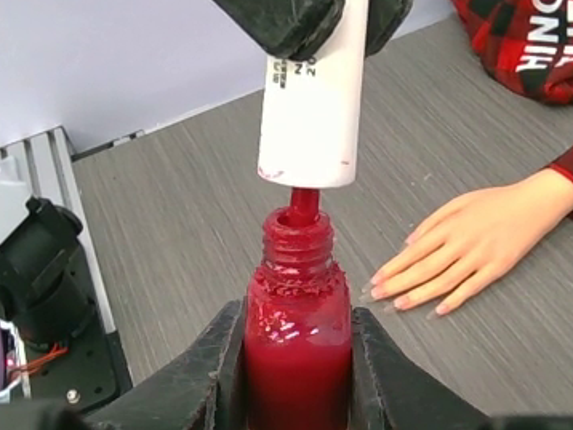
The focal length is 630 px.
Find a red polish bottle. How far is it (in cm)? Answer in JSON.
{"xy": [300, 296], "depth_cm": 10.6}
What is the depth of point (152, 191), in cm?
67.7
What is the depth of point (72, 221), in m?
0.502
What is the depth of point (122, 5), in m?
0.710
